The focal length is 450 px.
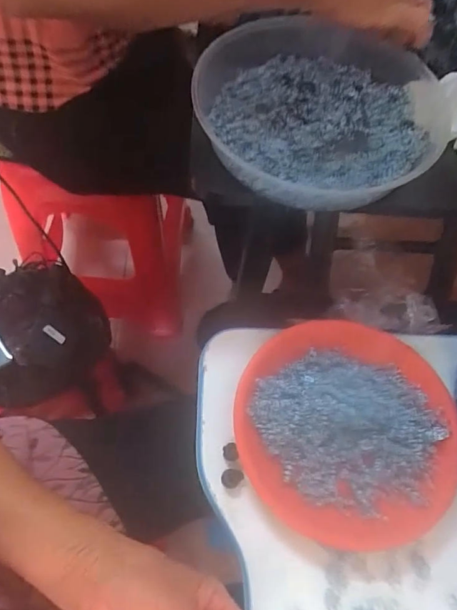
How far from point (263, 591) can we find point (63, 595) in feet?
0.502

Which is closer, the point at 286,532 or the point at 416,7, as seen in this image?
the point at 286,532

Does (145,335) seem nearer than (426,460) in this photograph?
No

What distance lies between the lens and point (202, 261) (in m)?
1.207

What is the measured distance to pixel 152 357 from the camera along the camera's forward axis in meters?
1.101

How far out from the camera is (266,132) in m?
0.412

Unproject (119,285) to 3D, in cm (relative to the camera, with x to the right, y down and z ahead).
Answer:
(-23.6, -4.1, 96.6)

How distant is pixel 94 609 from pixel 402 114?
49.7cm

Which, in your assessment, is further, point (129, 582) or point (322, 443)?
point (322, 443)

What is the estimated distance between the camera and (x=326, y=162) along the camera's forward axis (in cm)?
41.9

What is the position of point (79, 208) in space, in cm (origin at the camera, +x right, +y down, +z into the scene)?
(-26.0, -16.7, 78.7)

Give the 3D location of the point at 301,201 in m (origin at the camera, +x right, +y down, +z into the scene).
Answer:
(0.062, -0.088, 0.395)

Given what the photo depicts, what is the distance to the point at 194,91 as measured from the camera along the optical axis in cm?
42.2

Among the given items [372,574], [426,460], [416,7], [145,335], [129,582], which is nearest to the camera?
[129,582]

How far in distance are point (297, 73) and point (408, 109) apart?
0.384ft

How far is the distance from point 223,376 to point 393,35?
0.368 m

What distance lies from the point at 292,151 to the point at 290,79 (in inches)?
4.55

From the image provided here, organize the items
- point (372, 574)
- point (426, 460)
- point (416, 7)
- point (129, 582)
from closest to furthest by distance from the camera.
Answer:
point (129, 582) < point (372, 574) < point (426, 460) < point (416, 7)

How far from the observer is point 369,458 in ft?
1.260

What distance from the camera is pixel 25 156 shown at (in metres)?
0.702

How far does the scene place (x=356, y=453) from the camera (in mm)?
385

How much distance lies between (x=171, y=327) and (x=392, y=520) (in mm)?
782

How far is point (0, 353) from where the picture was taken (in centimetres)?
68.7
